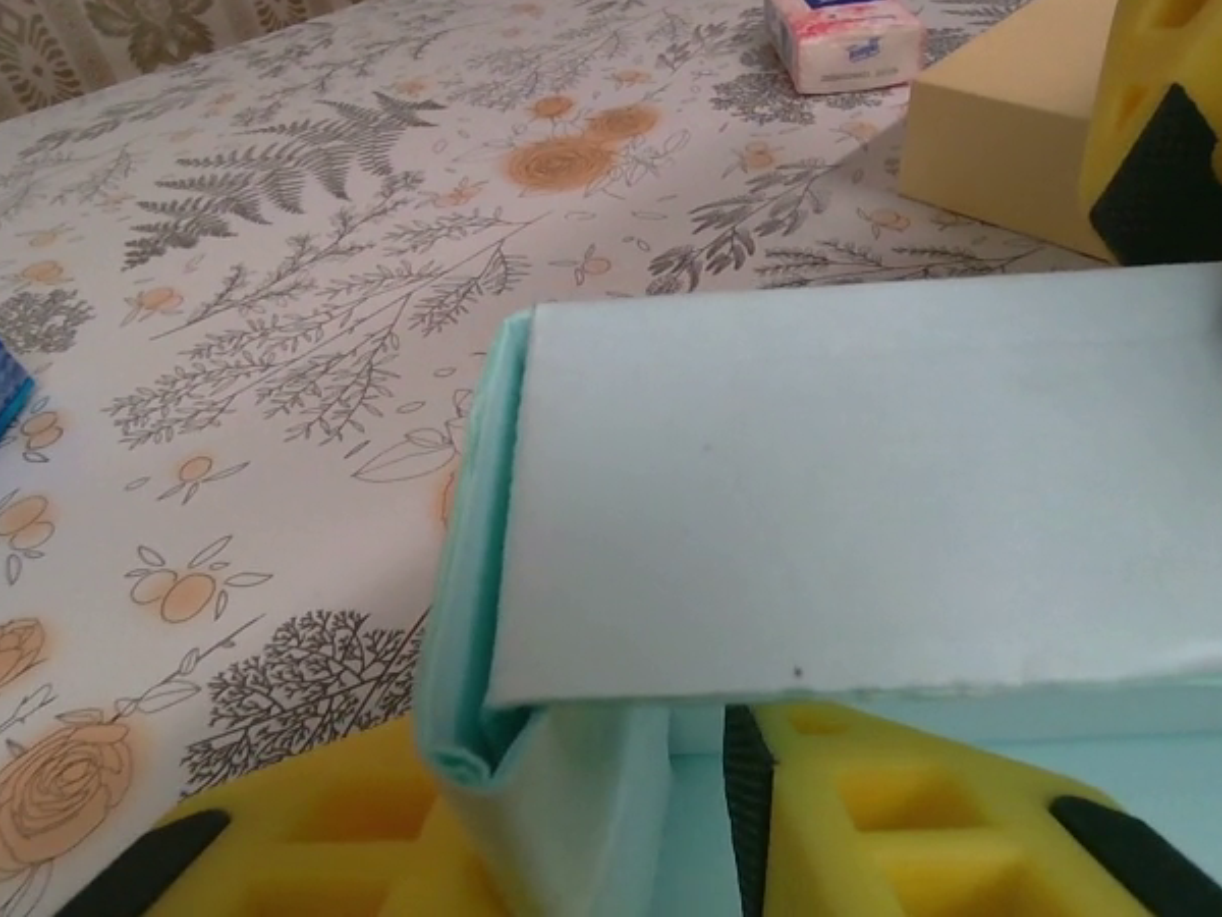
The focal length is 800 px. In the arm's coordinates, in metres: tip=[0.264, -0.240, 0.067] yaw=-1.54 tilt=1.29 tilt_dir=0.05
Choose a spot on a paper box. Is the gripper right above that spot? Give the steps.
Paper box: pixel (964, 508)
Where the gripper would land: (639, 719)
Gap right in the picture: about 0.026 m
Gap up in the picture: about -0.009 m, ignoring height (the point only appears above the landing spot because of the viewpoint)
Picture right, in the arm's axes = (cos(yaw), sin(yaw)) = (cos(-1.54), sin(-1.54)) = (0.031, -1.000)
Picture up, in the arm's axes = (-sin(yaw), cos(yaw)) = (1.000, 0.031)
Move = gap right * picture right + gap up * picture up = 0.026 * (0.031, -1.000) + (-0.009) * (1.000, 0.031) = (-0.008, -0.026) m
New position = tip + move = (0.264, -0.240) + (-0.008, -0.026) = (0.256, -0.266) m
Distance to move = sqrt((-0.008)^2 + (-0.026)^2) = 0.027 m
Lined up (within 0.02 m)? 0.027 >= 0.02, so no
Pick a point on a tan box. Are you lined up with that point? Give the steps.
Tan box: pixel (998, 113)
Where the gripper would land: (639, 719)
Gap right in the picture: about 0.112 m
Gap up in the picture: about 0.194 m
Picture right, in the arm's axes = (cos(yaw), sin(yaw)) = (cos(-1.54), sin(-1.54)) = (0.031, -1.000)
Picture up, in the arm's axes = (-sin(yaw), cos(yaw)) = (1.000, 0.031)
Move = gap right * picture right + gap up * picture up = 0.112 * (0.031, -1.000) + 0.194 * (1.000, 0.031) = (0.197, -0.106) m
New position = tip + move = (0.264, -0.240) + (0.197, -0.106) = (0.461, -0.346) m
Distance to move = sqrt(0.197^2 + (-0.106)^2) = 0.224 m
Lined up (within 0.02 m)? 0.224 >= 0.02, so no
